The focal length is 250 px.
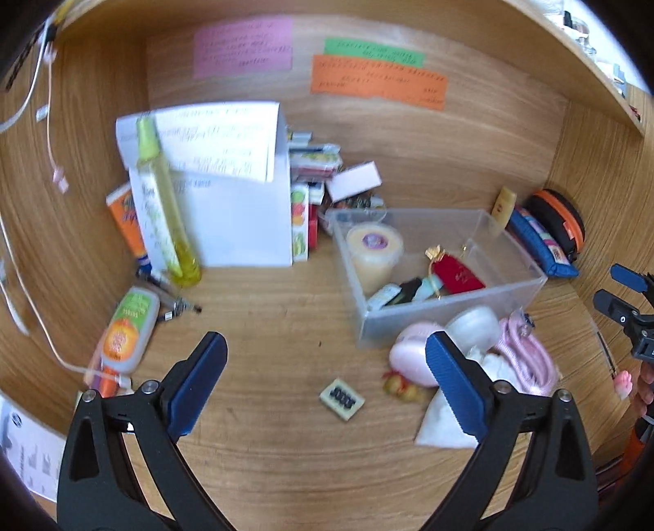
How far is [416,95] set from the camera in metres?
0.30

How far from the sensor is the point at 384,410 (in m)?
0.20

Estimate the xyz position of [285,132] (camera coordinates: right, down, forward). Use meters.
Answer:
(-0.039, -0.122, 0.207)

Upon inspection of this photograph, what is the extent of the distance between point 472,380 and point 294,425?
0.17 metres

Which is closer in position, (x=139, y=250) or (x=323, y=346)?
(x=323, y=346)

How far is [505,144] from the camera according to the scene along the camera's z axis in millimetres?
344

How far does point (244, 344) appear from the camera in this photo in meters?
0.24

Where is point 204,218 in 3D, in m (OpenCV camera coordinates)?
(-0.150, -0.057, 0.281)

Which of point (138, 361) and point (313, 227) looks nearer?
point (138, 361)

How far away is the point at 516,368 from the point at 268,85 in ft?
1.55

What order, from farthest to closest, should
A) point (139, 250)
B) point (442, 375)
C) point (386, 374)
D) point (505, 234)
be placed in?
point (505, 234) → point (139, 250) → point (386, 374) → point (442, 375)

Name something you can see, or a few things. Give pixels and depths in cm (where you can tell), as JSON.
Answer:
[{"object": "white tub", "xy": [472, 326], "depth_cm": 20.3}, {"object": "small tile", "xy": [341, 399], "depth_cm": 19.1}, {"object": "pink case", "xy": [408, 359], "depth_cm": 19.6}, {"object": "clear box", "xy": [449, 314]}, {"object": "red pouch", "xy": [458, 275], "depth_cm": 29.7}, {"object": "jar", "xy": [374, 249], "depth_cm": 26.8}]

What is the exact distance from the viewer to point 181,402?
60 millimetres

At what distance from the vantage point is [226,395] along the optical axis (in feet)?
0.65

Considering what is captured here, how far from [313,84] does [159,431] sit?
15.15 inches

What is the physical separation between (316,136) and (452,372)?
0.36m

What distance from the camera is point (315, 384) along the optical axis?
0.21 m

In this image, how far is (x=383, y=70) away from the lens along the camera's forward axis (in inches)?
10.78
